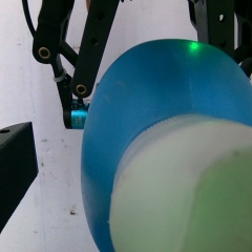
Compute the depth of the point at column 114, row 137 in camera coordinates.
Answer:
~3.2 in.
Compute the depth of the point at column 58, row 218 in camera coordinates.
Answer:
~11.9 in.
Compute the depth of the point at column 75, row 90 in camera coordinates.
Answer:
~4.3 in.
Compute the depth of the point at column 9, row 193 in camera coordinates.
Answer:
~3.1 in.
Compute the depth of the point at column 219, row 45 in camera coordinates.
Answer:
~3.3 in.
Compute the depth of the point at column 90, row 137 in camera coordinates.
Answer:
~3.4 in.
